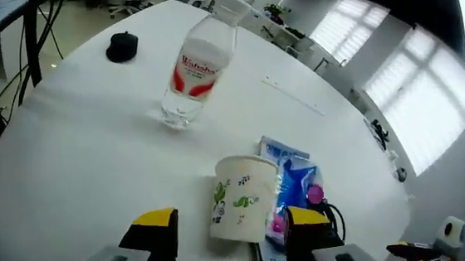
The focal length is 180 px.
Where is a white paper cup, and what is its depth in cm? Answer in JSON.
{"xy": [246, 179], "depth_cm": 15.9}
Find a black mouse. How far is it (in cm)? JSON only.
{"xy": [124, 43], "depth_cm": 24.2}
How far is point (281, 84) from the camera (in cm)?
54.4
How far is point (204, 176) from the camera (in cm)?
21.0
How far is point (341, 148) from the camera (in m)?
0.498
